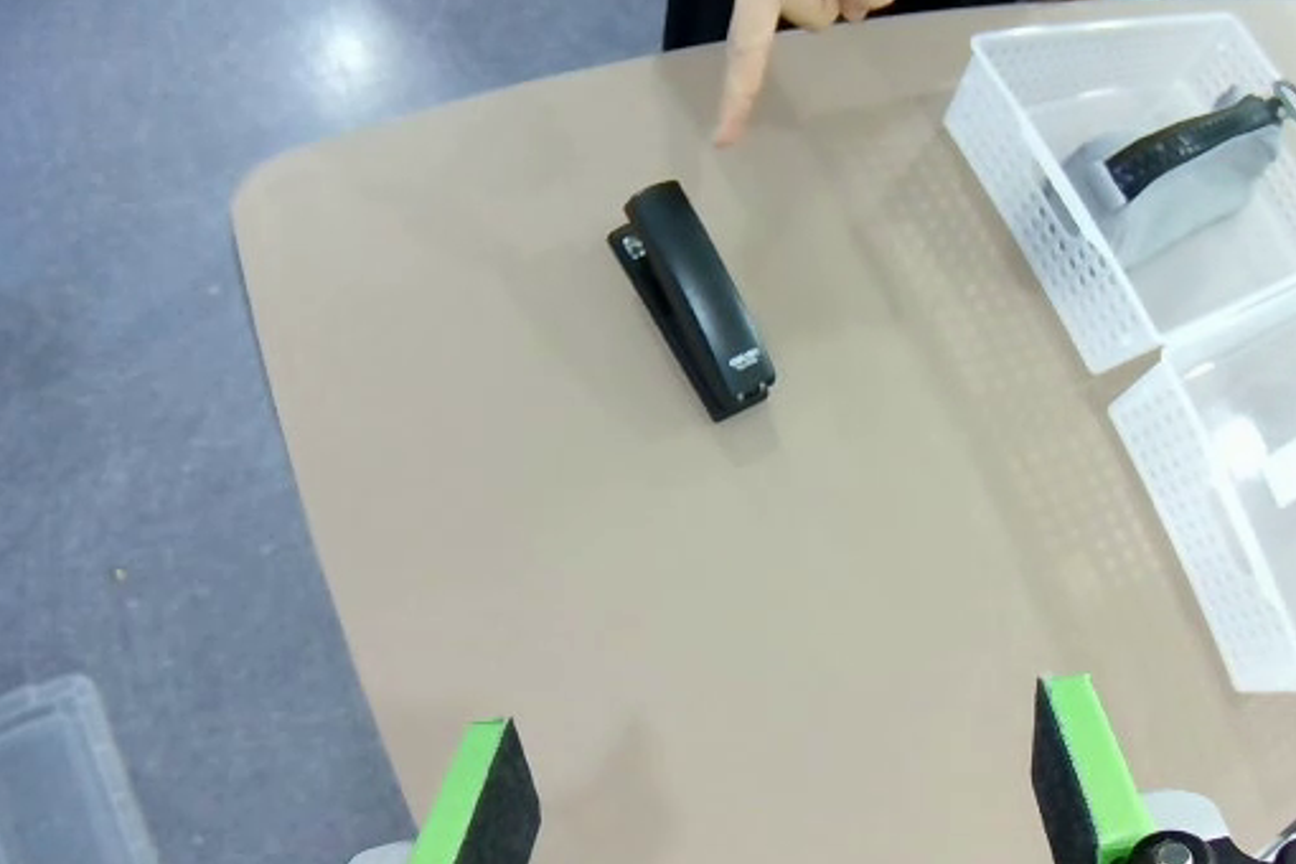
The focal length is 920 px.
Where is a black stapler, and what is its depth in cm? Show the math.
Pixel: (667, 255)
Edge pixels: (633, 196), (753, 402)
Size in pixels = sqrt((753 - 633)^2 + (402 - 196)^2) = 238 px
Actual size ≈ 11.8 cm
Distance = focal length * actual size / size in pixels = 920 * 11.8 / 238 = 45.6 cm
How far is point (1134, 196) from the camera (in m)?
0.482
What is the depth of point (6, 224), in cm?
135.9
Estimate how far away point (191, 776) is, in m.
1.160
